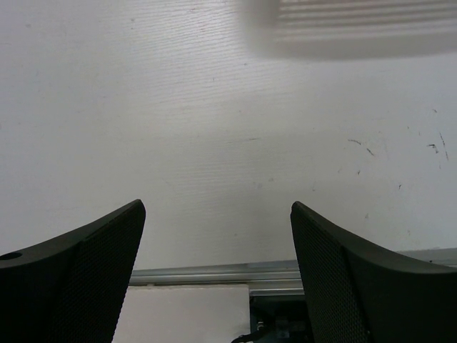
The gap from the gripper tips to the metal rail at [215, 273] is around 0.244 meters.
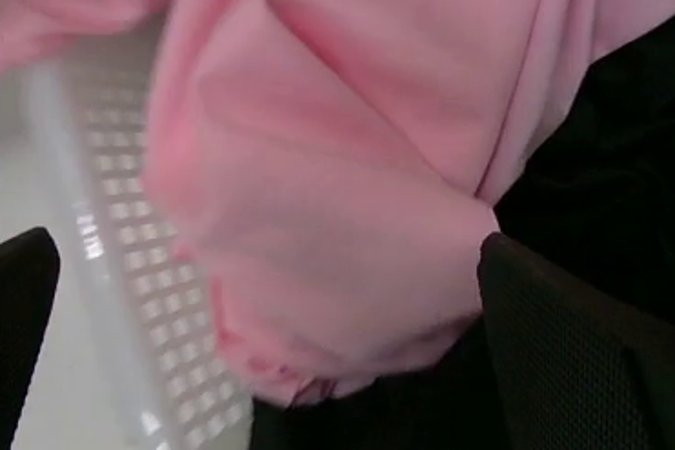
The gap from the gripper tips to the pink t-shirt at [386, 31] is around 0.093 meters.
